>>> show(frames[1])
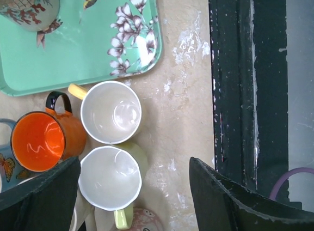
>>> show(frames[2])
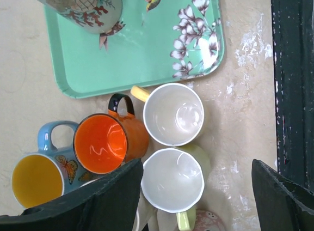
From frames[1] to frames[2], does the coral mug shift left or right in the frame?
right
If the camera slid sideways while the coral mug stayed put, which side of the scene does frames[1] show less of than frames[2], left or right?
left
